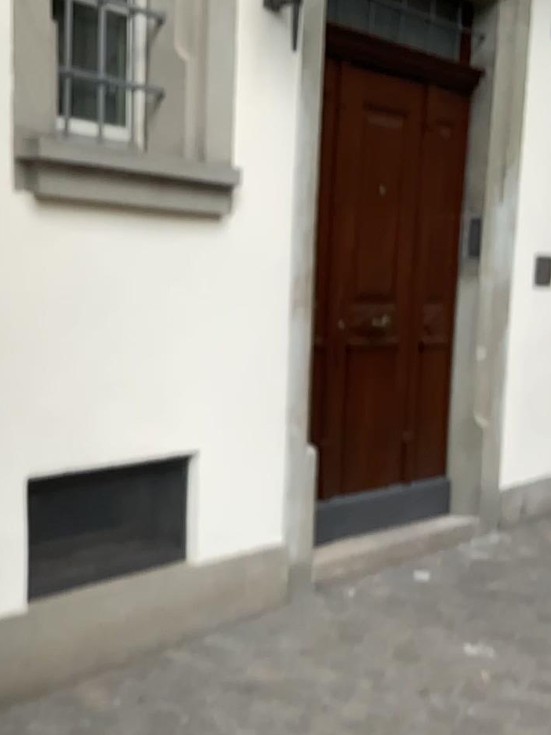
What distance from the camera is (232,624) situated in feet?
14.0

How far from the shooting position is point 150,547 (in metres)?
3.86

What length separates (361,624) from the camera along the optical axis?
453 centimetres

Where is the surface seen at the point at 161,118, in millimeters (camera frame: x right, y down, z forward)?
(-349, -759, 3877)

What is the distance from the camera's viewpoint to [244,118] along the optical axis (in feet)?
13.6

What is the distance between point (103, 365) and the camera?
3606 millimetres

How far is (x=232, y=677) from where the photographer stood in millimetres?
3809

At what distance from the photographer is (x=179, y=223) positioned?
3.84 meters

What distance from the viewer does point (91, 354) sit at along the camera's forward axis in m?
3.56

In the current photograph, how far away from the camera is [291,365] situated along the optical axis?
4.38 meters
